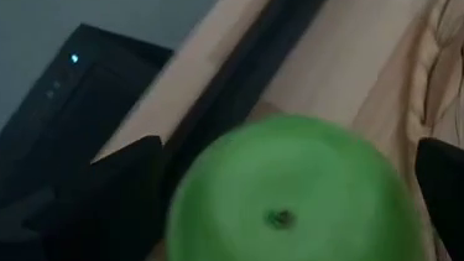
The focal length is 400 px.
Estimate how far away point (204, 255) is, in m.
0.082
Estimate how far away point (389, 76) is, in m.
0.178
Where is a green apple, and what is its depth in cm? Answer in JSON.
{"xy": [296, 233], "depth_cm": 8.0}
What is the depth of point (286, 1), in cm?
16.7
